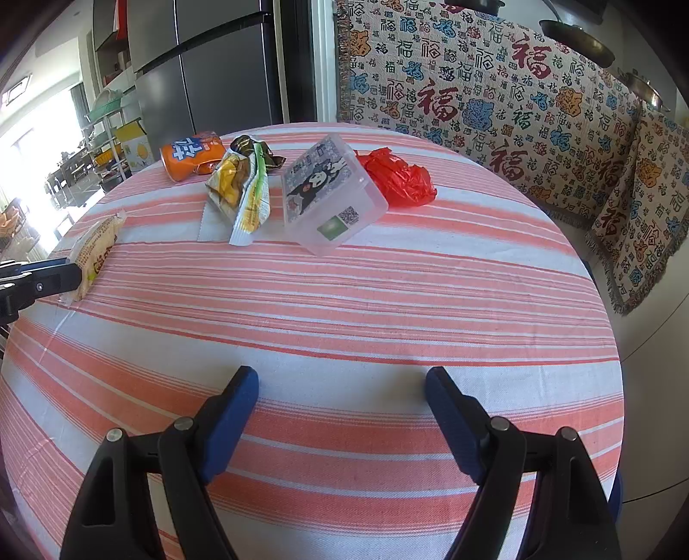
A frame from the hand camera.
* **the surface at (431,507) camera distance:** 7.6 cm
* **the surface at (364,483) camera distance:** 8.4 cm
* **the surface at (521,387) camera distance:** 10.4 cm
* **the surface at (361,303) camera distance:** 13.8 cm
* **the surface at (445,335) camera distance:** 12.5 cm
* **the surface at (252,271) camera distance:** 15.4 cm
